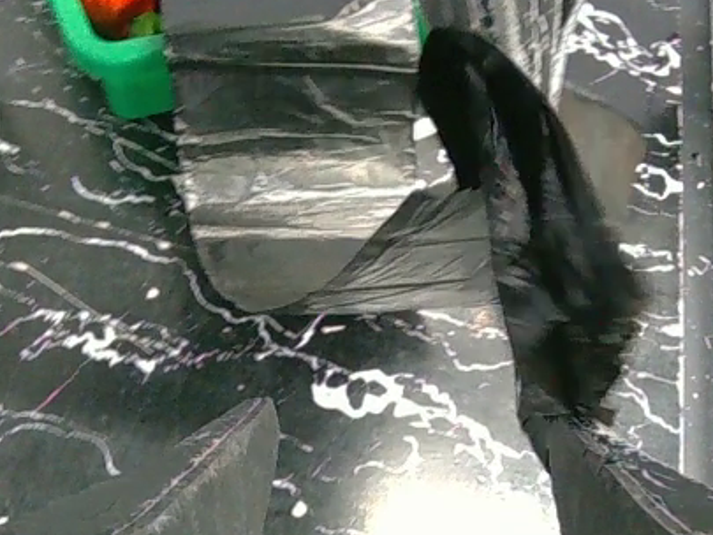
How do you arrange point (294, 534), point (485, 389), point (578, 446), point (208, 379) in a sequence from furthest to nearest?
point (485, 389), point (208, 379), point (294, 534), point (578, 446)

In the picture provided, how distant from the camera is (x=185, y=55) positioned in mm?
325

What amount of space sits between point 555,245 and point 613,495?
41mm

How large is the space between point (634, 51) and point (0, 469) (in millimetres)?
466

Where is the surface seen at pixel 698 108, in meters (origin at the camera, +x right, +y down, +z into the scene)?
(0.247, -0.115, 0.486)

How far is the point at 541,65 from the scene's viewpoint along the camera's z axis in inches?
4.82

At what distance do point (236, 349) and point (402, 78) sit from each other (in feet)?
0.503

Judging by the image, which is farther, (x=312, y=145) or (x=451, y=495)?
(x=312, y=145)

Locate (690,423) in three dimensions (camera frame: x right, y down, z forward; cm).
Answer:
(18.9, 8.8, 36.7)

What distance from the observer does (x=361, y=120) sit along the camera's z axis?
344mm

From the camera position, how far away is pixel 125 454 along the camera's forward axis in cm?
30.7

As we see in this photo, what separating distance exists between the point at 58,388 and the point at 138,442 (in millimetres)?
43

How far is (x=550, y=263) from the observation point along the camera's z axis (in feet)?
0.371

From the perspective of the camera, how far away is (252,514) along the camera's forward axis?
12.8 centimetres

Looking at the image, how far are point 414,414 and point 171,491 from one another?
9.99 inches

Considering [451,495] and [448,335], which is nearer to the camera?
[451,495]

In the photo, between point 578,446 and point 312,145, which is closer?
point 578,446

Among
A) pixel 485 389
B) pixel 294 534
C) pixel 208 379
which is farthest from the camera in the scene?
pixel 485 389

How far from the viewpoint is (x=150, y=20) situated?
36.8 centimetres

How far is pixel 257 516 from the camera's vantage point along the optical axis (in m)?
0.133

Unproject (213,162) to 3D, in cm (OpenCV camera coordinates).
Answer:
(-6.7, -4.9, 34.0)

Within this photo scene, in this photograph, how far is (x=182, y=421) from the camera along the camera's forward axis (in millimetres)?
317

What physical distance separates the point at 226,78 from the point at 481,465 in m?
0.221
